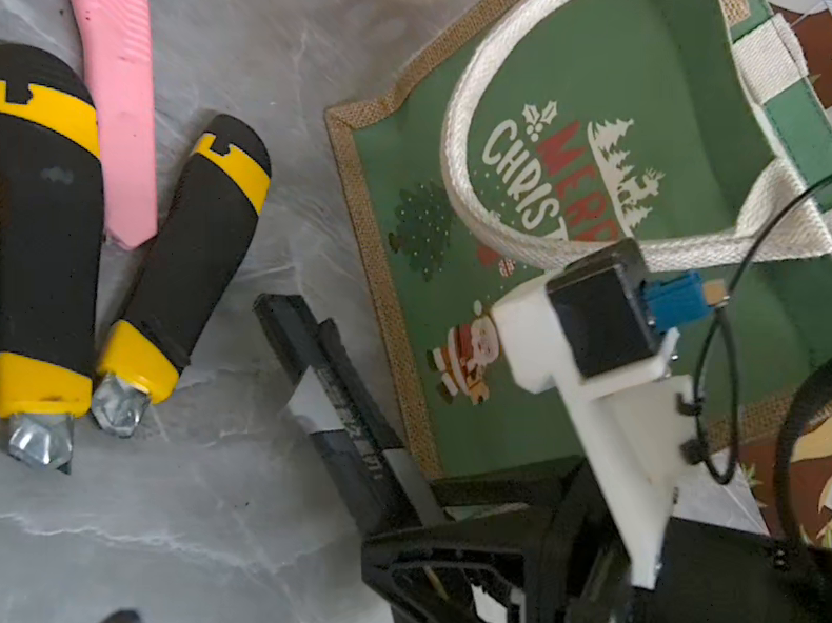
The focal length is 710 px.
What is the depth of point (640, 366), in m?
0.209
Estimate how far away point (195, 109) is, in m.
0.363
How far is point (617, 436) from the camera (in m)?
0.216
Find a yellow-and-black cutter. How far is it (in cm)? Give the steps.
Position in the image: (44, 166)
Edges: (41, 51), (51, 466)
Size in pixels = sqrt((51 - 41)**2 + (466 - 51)**2) = 415 px
Real size ~ 15.6 cm
Depth = focal length * real size / size in pixels = 710 * 15.6 / 415 = 26.7 cm
